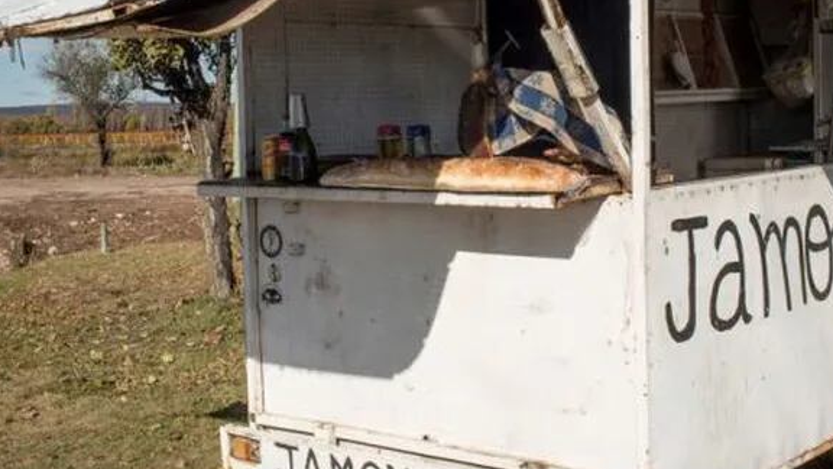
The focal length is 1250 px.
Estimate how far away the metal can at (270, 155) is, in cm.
512.1
